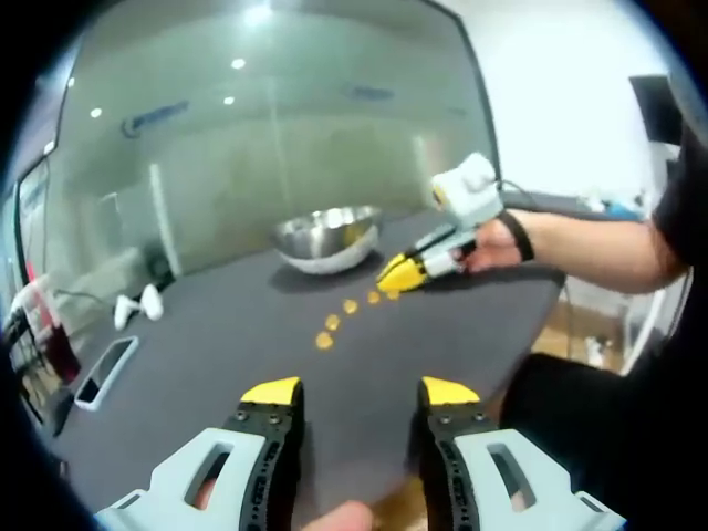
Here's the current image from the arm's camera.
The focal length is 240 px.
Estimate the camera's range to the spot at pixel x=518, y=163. Approx. 111.6 centimeters.
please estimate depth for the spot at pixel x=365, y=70 Approx. 68.9 centimeters.
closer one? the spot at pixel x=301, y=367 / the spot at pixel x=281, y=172 The spot at pixel x=301, y=367.
